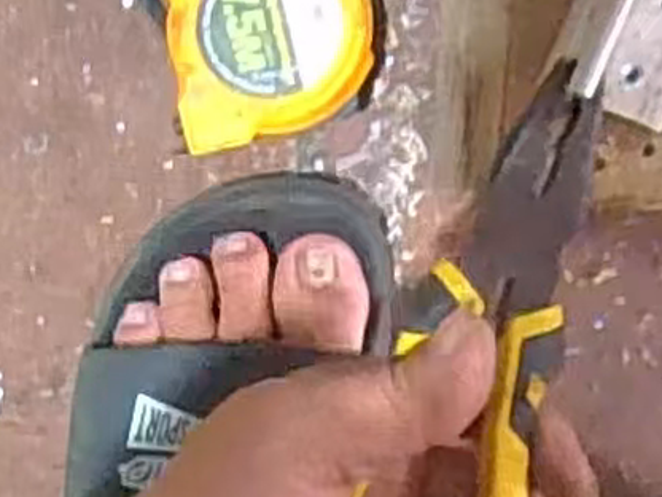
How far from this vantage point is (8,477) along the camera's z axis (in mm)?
435

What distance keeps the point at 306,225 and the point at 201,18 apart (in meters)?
0.083

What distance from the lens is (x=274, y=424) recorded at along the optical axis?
0.304 m

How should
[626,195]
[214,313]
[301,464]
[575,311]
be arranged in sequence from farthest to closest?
[575,311], [214,313], [626,195], [301,464]

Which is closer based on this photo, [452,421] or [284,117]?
[452,421]

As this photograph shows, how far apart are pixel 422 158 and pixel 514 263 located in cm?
11.2

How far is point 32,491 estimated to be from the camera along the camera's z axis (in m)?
0.434

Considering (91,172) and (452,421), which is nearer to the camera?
(452,421)

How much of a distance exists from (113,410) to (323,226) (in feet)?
0.318

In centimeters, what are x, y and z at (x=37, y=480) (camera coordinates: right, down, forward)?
(-11.1, 8.8, 43.4)

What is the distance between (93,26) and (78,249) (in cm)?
8.3

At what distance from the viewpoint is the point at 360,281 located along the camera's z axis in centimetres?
40.7

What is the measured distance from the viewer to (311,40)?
38.3 cm

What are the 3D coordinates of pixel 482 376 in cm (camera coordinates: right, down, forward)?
(3.8, 3.2, 30.5)

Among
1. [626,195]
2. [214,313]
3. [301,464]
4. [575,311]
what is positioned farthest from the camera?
[575,311]

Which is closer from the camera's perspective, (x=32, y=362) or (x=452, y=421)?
(x=452, y=421)

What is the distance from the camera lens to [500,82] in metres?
0.354

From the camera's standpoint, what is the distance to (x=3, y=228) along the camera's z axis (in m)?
0.421

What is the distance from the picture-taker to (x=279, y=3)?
37.8 cm

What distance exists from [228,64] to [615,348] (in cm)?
18.2

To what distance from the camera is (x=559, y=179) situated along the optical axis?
326 millimetres

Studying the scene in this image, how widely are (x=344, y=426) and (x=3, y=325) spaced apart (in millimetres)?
178

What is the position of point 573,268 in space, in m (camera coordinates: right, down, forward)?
(0.087, 0.007, 0.444)
